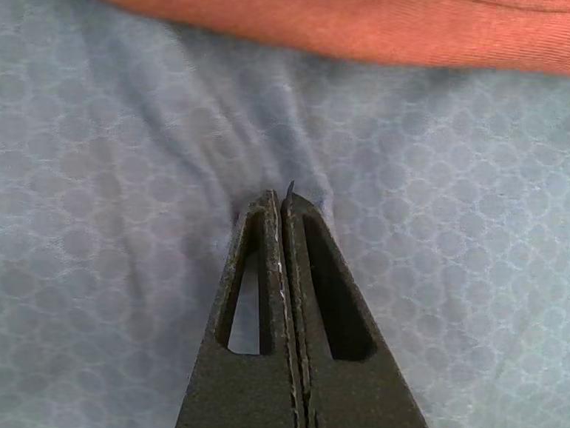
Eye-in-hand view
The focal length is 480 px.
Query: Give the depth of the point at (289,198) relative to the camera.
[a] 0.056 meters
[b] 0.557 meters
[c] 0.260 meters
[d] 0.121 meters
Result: d
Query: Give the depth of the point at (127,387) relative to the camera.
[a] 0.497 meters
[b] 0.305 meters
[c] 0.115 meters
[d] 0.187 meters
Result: c
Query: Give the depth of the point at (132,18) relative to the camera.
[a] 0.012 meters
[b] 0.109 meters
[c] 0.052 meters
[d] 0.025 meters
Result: b
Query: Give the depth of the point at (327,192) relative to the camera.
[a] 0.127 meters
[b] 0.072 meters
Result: a
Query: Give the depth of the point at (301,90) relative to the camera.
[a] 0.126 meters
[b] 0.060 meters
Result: a
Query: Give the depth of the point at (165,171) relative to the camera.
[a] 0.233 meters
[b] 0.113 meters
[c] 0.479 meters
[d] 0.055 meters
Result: b
